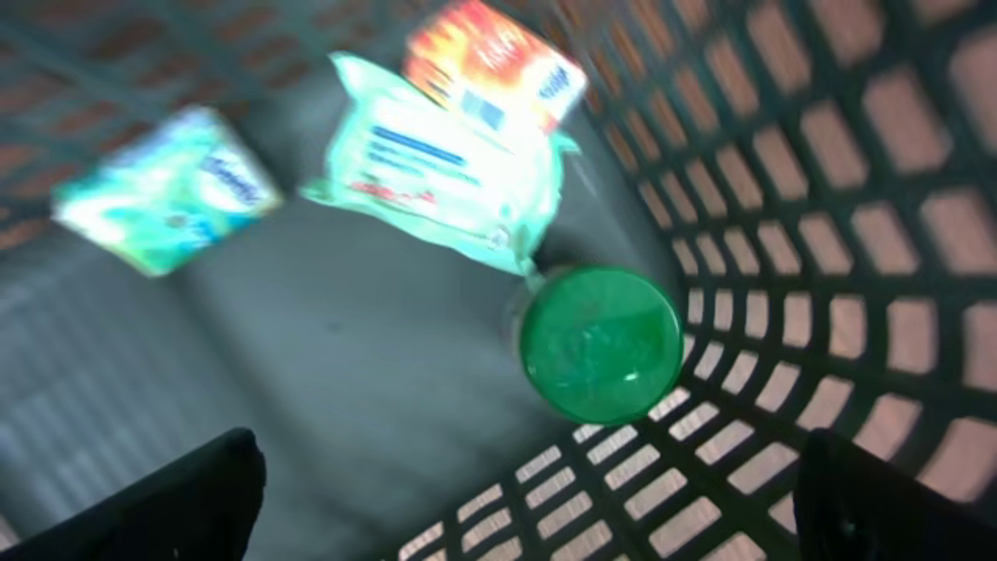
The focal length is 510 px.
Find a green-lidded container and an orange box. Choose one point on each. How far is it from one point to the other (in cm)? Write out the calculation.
Green-lidded container: pixel (600, 343), depth ≈ 19.6 cm
Orange box: pixel (497, 58), depth ≈ 23.8 cm
Offset in the image plane ≈ 13.5 cm
Depth offset = 23.8 − 19.6 = 4.2 cm
Straight-line distance = √(offset in the image plane² + depth offset²) = √(13.5² + 4.2²) = 14.1 cm
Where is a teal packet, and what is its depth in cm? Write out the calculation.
Pixel: (164, 186)
Opposite edges: (92, 242), (246, 147)
Size in pixels = √((246 − 92)² + (242 − 147)²) = 181 px
True size ≈ 7.8 cm
Distance from the camera = focal length × true size ÷ size in pixels = 510 × 7.8 ÷ 181 = 22.0 cm
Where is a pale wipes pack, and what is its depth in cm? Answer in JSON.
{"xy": [444, 164], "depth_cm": 24.6}
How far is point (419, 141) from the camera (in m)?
0.24
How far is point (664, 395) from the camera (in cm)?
19.9
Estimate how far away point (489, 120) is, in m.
0.24
